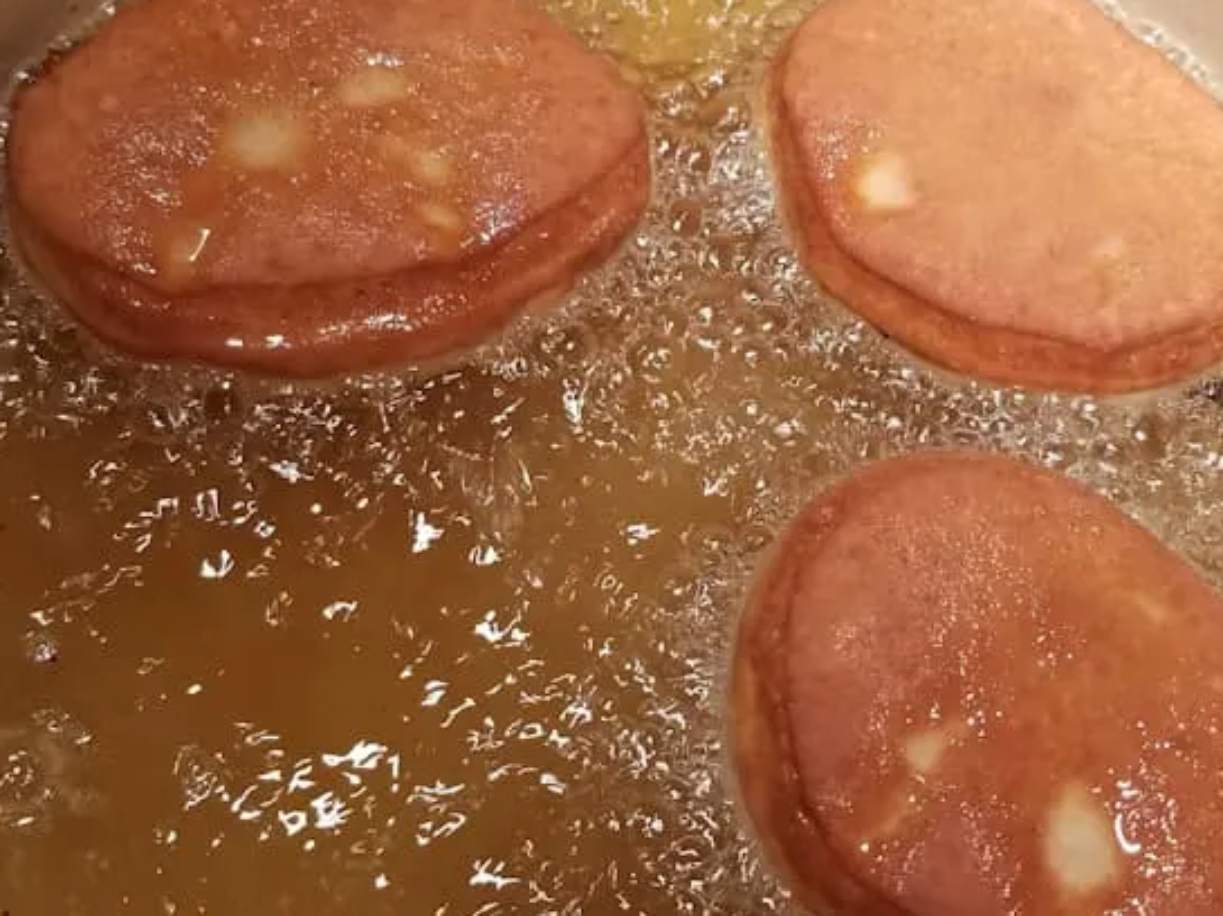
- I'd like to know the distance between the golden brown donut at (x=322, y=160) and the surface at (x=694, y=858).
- Estimated: 11.3 centimeters.
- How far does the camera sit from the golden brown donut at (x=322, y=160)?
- Approximately 40.3 centimeters.
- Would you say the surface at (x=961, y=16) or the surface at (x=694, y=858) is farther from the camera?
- The surface at (x=961, y=16), by depth.
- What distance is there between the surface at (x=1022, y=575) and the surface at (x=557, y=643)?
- Approximately 6.6 centimeters.
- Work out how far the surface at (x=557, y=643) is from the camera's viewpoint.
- Its depth is about 39.2 centimeters.
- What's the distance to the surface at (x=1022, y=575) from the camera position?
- Close to 37.9 centimeters.
